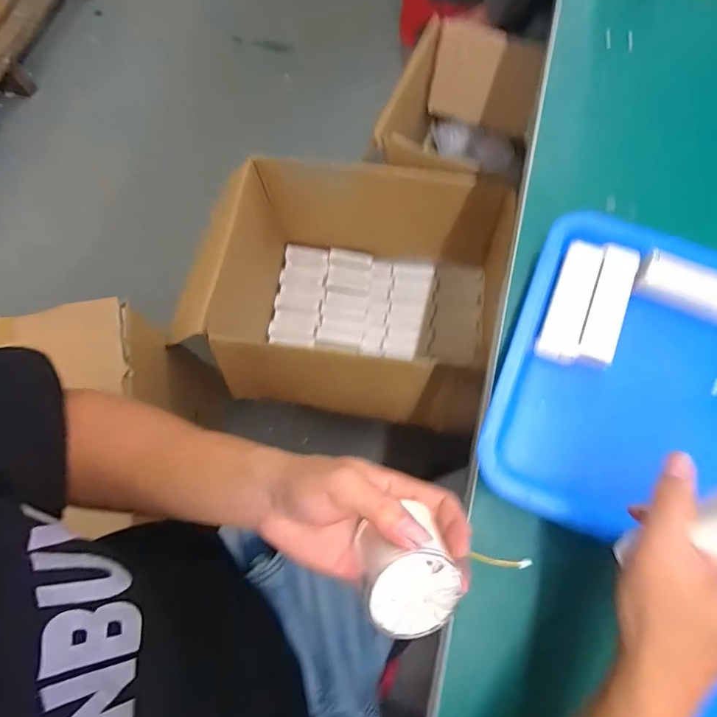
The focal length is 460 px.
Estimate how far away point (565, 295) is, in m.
0.408
